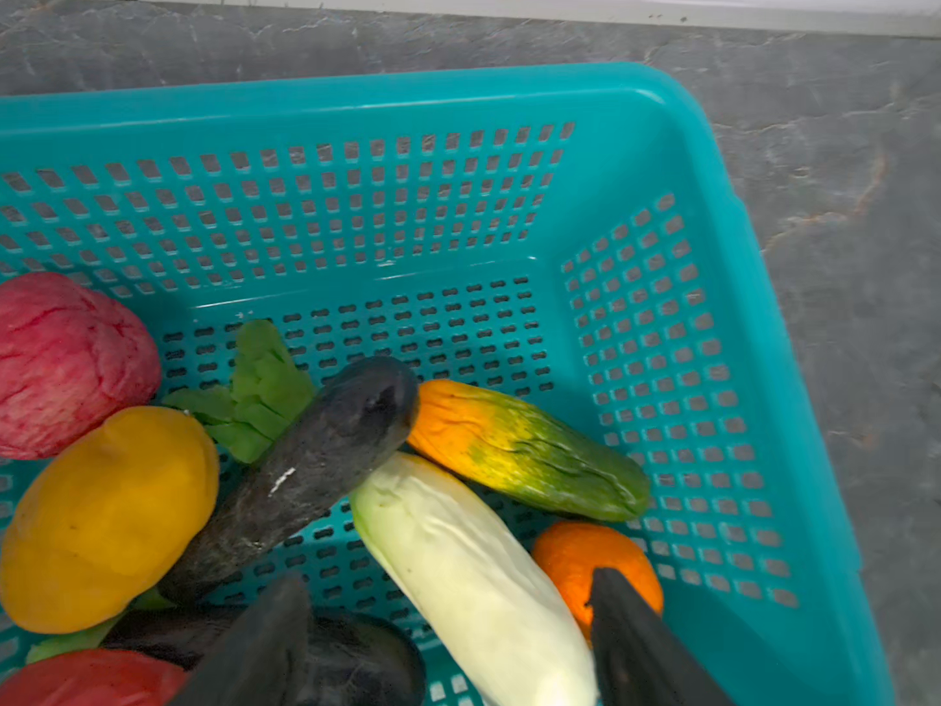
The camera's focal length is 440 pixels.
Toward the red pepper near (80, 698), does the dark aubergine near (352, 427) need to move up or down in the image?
down
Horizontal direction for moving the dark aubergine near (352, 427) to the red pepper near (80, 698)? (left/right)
left
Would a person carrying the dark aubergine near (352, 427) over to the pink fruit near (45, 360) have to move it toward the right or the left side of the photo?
left
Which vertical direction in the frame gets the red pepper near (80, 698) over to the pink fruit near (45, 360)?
up
